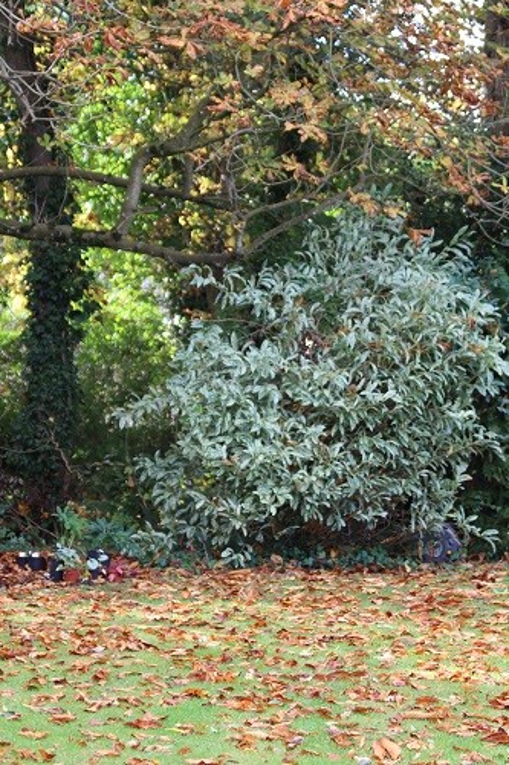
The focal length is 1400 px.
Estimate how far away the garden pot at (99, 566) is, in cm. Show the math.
Edges: (97, 549), (97, 579)
Real size: about 24.9 cm
Size in the image = 579 - 549 = 30 px
Depth = focal length * real size / size in the image = 1400 * 24.9 / 30 = 1162.0 cm
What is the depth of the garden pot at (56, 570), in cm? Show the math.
Edges: (55, 558), (54, 582)
Real size: about 20.1 cm
Size in the image = sqrt((55 - 54)^2 + (582 - 558)^2) = 24 px
Depth = focal length * real size / size in the image = 1400 * 20.1 / 24 = 1172.5 cm
